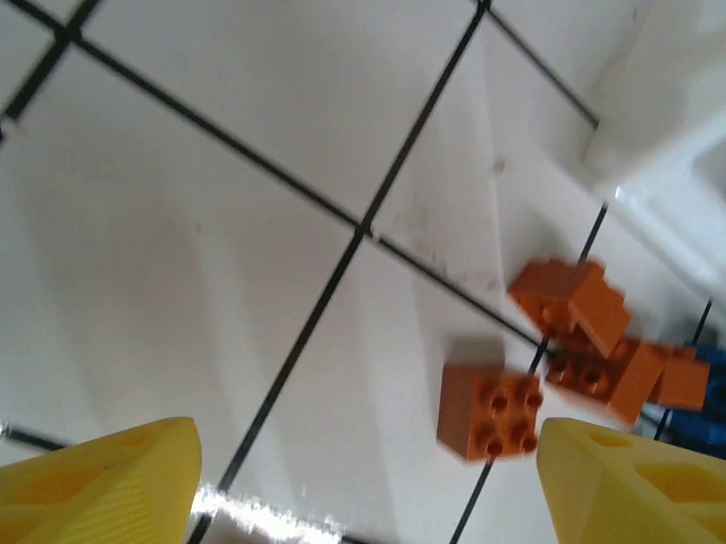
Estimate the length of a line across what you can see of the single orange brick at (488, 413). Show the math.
True size ≈ 3.6 cm
Opposite edges: (439, 409), (537, 418)
Size in pixels = √((537 - 439)² + (418 - 409)²) = 98 px
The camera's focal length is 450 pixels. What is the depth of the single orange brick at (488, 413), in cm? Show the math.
Distance = focal length × true size / size in pixels = 450 × 3.6 / 98 = 16.5 cm
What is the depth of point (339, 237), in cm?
15.3
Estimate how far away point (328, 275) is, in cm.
15.2
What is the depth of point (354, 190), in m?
0.15
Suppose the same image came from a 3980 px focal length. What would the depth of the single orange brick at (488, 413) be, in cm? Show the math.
Distance = focal length × true size / size in pixels = 3980 × 3.6 / 98 = 146.2 cm
